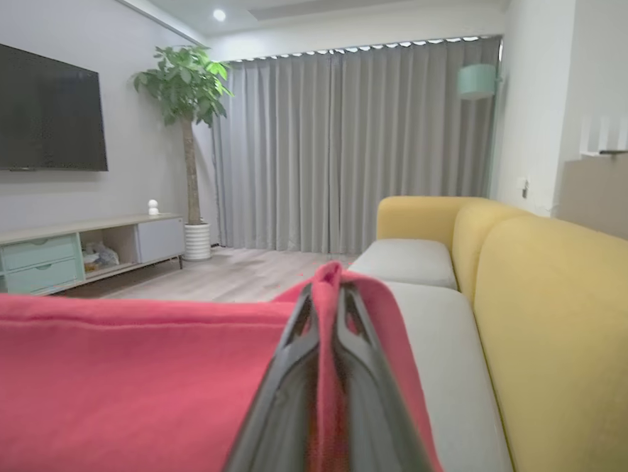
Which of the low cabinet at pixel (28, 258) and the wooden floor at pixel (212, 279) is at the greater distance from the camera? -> the wooden floor
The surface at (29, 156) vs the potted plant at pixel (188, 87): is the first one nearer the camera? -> yes
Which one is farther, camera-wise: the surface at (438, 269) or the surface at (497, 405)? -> the surface at (438, 269)
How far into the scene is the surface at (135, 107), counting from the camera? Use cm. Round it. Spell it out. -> three hundred two centimetres
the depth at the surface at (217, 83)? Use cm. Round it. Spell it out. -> three hundred twenty-six centimetres
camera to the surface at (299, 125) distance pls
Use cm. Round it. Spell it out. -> three hundred sixty-nine centimetres
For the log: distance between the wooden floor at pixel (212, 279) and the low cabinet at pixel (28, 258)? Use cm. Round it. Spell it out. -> one hundred seventeen centimetres
